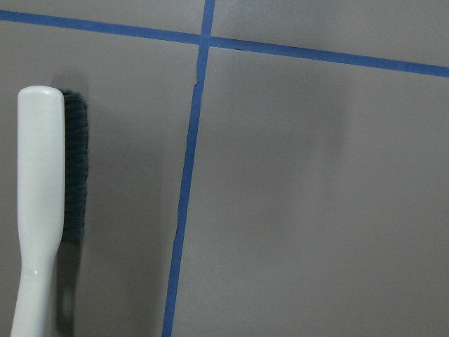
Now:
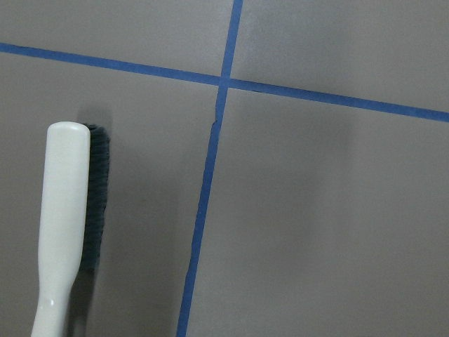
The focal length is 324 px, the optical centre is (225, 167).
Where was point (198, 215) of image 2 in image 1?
[183, 181]
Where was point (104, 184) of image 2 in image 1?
[85, 152]
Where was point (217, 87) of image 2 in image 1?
[197, 46]
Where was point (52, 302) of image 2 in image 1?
[35, 272]
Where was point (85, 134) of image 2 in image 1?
[59, 98]
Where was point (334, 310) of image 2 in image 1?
[322, 270]
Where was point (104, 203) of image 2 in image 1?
[86, 172]
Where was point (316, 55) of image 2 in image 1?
[300, 8]
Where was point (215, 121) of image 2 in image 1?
[197, 82]
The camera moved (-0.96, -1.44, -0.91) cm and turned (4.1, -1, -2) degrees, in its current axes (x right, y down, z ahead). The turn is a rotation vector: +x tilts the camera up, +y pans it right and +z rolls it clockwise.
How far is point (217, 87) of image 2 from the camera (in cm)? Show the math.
In image 1: (197, 46)
Lens distortion: small
Corrected for the turn = (197, 46) rotated by (-4.1, 1, 2) degrees = (207, 71)
Disparity in y = 71 - 87 = -16 px
Pixels from centre = 71 - 167 = -96 px
Depth = (focal length * move down - pixels from centre * move ahead) / disparity = (324 * (-1.44) - (-96) * (-0.91)) / (-16) = (-466.56 - 87.36) / (-16) = -553.92 / (-16) = 34.6 cm
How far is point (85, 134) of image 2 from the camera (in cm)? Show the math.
In image 1: (59, 98)
Lens distortion: small
Corrected for the turn = (59, 98) rotated by (-4.1, 1, 2) degrees = (70, 117)
Disparity in y = 117 - 134 = -17 px
Pixels from centre = 117 - 167 = -50 px
Depth = (focal length * move down - pixels from centre * move ahead) / disparity = (324 * (-1.44) - (-50) * (-0.91)) / (-17) = (-466.56 - 45.5) / (-17) = -512.06 / (-17) = 30.1 cm
